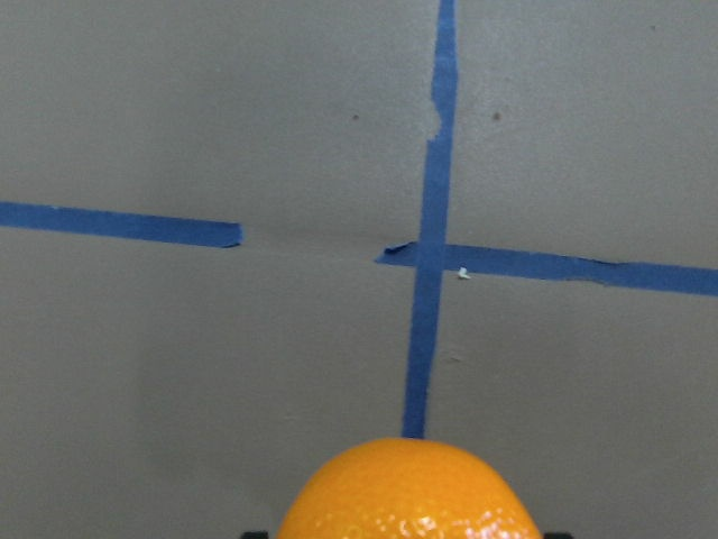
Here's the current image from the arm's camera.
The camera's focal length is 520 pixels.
From the viewpoint of this photo, pixel [174, 411] is 18.9 cm away.
The z-distance from the camera to pixel [380, 409] is 18.7 cm.
From the lens, pixel [199, 247] is about 19.8 cm away.
The picture puts pixel [91, 49] at a depth of 21.2 cm.
